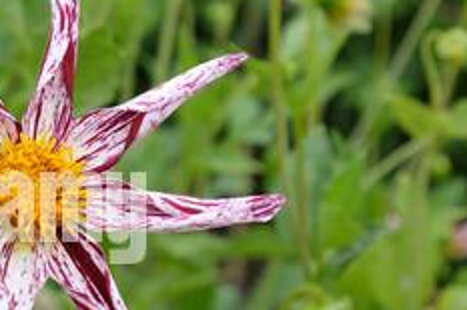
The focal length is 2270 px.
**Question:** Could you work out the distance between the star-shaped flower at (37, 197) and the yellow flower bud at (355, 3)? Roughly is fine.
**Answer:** ~215 mm.

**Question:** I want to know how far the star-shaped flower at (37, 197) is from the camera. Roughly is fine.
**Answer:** ~494 mm.

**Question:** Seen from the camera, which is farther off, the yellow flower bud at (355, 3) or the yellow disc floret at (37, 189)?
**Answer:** The yellow flower bud.

